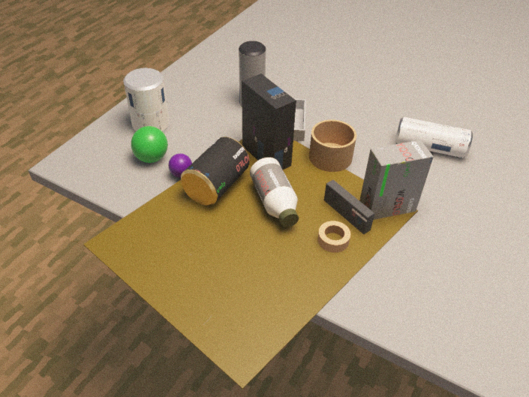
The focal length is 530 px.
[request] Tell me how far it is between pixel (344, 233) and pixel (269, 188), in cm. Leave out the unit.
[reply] 14.0
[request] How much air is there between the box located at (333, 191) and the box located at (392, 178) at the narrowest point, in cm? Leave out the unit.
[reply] 1.2
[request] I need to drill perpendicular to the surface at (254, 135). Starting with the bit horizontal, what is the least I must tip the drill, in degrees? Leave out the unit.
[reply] 0
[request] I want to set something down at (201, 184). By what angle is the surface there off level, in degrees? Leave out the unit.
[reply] 90
